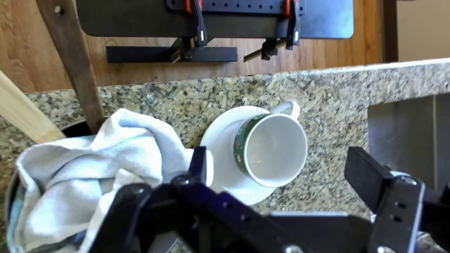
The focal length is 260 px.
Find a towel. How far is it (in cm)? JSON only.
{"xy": [75, 169], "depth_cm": 26.4}
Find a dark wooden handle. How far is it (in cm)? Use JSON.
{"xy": [57, 10], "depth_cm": 19.4}
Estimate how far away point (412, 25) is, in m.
1.666
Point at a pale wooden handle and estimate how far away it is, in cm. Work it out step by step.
Pixel: (19, 111)
Opposite edges: (12, 124), (32, 103)
Apparent size = √((32 − 12)² + (124 − 103)²) = 29 px
Physical size ≈ 2.4 cm
Depth = focal length × physical size ÷ apparent size = 260 × 2.4 ÷ 29 = 21.5 cm
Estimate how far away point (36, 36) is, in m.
1.087
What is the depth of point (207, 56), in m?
1.300
